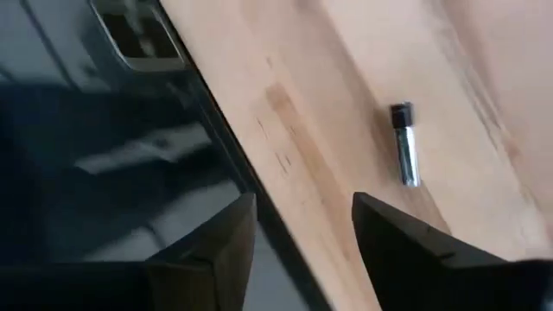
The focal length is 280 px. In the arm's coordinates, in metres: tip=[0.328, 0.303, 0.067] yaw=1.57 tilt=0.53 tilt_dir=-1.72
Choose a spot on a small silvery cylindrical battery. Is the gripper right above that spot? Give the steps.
Small silvery cylindrical battery: at (404, 155)
Spot straight below the gripper: (357, 159)
Error right in the picture ≈ 0.026 m
Error up in the picture ≈ 0.007 m
Picture right, in the arm's axes = (cos(yaw), sin(yaw)) = (cos(1.57), sin(1.57)) = (0.001, 1.000)
Picture up, in the arm's axes = (-sin(yaw), cos(yaw)) = (-1.000, 0.001)
Move = error right × picture right + error up × picture up = 0.026 × (0.001, 1.000) + 0.007 × (-1.000, 0.001) = (-0.007, 0.026) m
Goal = tip + move = (0.328, 0.303) + (-0.007, 0.026) = (0.321, 0.329) m
Distance to move = √((-0.007)² + 0.026²) = 0.027 m
Lined up (within 0.02 m)? 0.027 ≥ 0.02, so no
